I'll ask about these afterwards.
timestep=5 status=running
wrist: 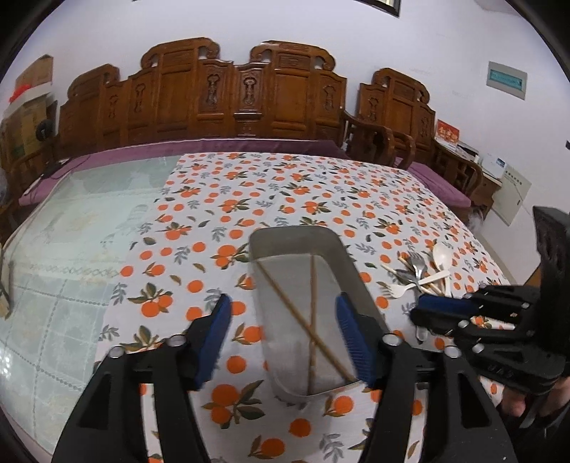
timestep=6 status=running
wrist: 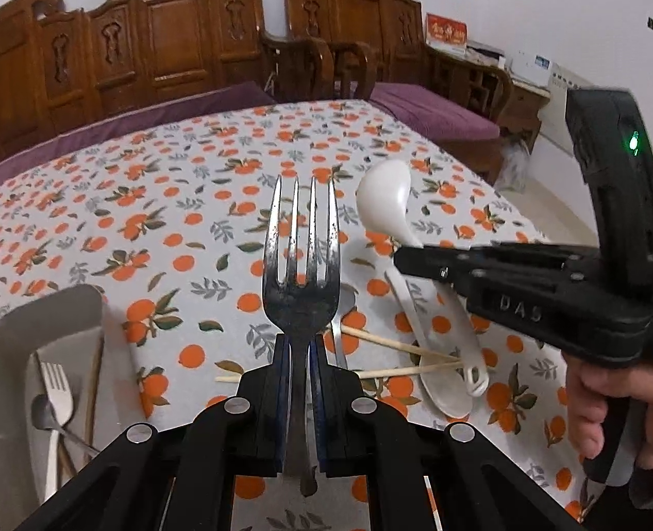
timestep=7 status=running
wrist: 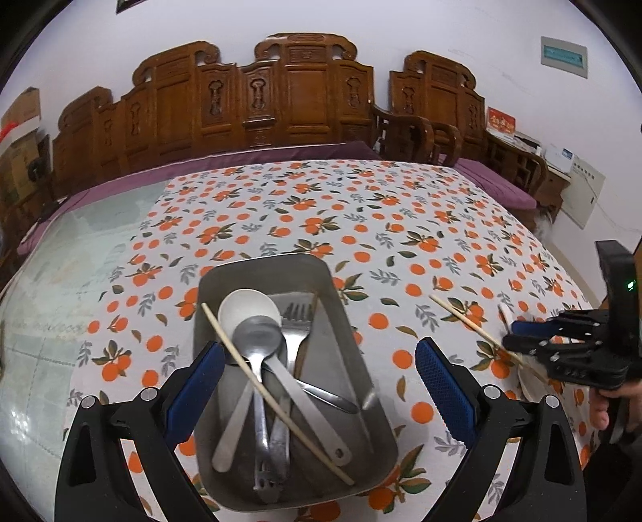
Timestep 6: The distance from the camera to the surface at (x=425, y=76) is 132.0 centimeters.
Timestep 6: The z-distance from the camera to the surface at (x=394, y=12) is 112.4 centimeters.
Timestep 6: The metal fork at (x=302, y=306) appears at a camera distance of 12.4 centimeters.
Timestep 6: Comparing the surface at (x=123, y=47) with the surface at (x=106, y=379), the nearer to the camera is the surface at (x=106, y=379).
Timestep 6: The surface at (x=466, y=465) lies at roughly 5.4 centimeters from the camera.
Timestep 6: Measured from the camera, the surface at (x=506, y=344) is 25.5 centimeters away.
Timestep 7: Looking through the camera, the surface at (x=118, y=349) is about 20.1 centimeters away.
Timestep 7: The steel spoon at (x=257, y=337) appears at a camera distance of 20.2 centimeters.
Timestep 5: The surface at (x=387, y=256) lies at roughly 35.7 centimeters from the camera.
